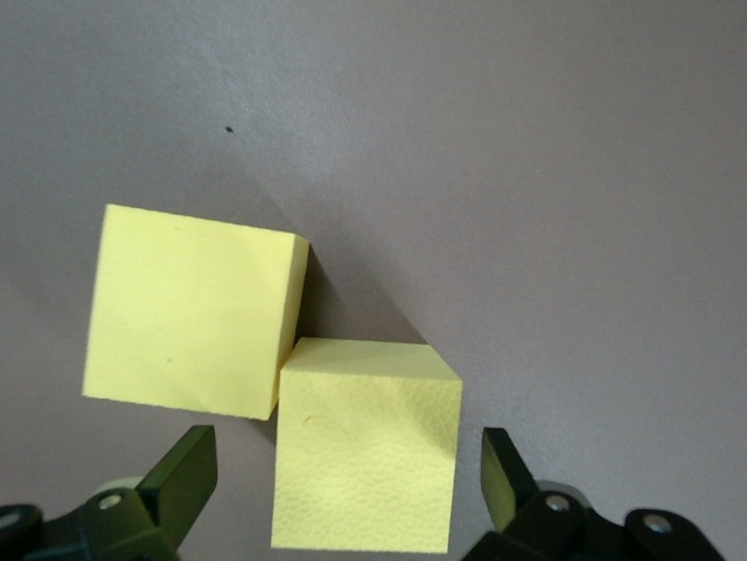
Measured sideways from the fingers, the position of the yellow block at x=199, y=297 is 47 mm left.
